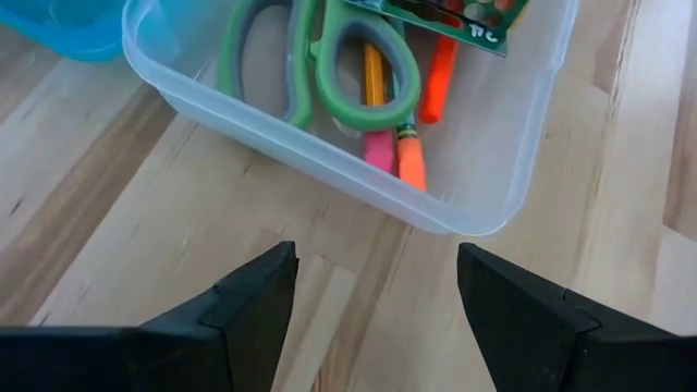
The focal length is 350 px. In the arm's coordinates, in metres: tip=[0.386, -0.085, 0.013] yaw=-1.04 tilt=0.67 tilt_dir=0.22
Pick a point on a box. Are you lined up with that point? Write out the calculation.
Box: pixel (457, 222)
Spot straight below the gripper: (362, 268)
Gap right in the image ≈ 0.023 m
Gap up in the image ≈ 0.011 m
Image right, in the arm's axes = (cos(yaw), sin(yaw)) = (cos(-1.04), sin(-1.04)) = (0.506, -0.862)
Image up, in the arm's axes = (-sin(yaw), cos(yaw)) = (0.862, 0.506)
Move = gap right × image right + gap up × image up = 0.023 × (0.506, -0.862) + 0.011 × (0.862, 0.506) = (0.021, -0.014) m
New position = tip + move = (0.386, -0.085) + (0.021, -0.014) = (0.407, -0.099) m
Length of the move = √(0.021² + (-0.014)²) = 0.025 m
Lined up (within 0.02 m)? 0.025 ≥ 0.02, so no
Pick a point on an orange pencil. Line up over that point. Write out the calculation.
Orange pencil: pixel (375, 81)
Spot straight below the gripper: (362, 268)
Gap right in the image ≈ 0.003 m
Gap up in the image ≈ 0.072 m
Image right, in the arm's axes = (cos(yaw), sin(yaw)) = (cos(-1.04), sin(-1.04)) = (0.506, -0.862)
Image up, in the arm's axes = (-sin(yaw), cos(yaw)) = (0.862, 0.506)
Move = gap right × image right + gap up × image up = 0.003 × (0.506, -0.862) + 0.072 × (0.862, 0.506) = (0.064, 0.034) m
New position = tip + move = (0.386, -0.085) + (0.064, 0.034) = (0.450, -0.051) m
Length of the move = √(0.064² + 0.034²) = 0.072 m
Lined up already (within 0.02 m)? 0.072 ≥ 0.02, so no
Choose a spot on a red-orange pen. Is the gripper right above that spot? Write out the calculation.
Red-orange pen: pixel (438, 71)
Spot straight below the gripper: (362, 268)
Gap right in the image ≈ 0.031 m
Gap up in the image ≈ 0.082 m
Image right, in the arm's axes = (cos(yaw), sin(yaw)) = (cos(-1.04), sin(-1.04)) = (0.506, -0.862)
Image up, in the arm's axes = (-sin(yaw), cos(yaw)) = (0.862, 0.506)
Move = gap right × image right + gap up × image up = 0.031 × (0.506, -0.862) + 0.082 × (0.862, 0.506) = (0.086, 0.015) m
New position = tip + move = (0.386, -0.085) + (0.086, 0.015) = (0.472, -0.070) m
Length of the move = √(0.086² + 0.015²) = 0.087 m
Lined up (within 0.02 m)? 0.087 ≥ 0.02, so no
